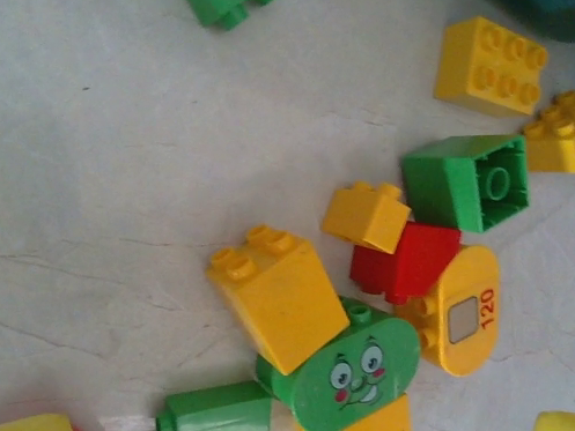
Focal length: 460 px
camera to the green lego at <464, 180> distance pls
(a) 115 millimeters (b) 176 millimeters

b

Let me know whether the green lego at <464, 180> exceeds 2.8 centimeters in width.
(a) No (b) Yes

b

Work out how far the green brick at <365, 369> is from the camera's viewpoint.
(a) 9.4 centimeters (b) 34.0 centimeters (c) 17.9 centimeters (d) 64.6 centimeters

c

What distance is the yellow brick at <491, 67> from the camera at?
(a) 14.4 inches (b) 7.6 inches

b

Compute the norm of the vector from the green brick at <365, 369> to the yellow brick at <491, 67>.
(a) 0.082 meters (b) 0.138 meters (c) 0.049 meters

b

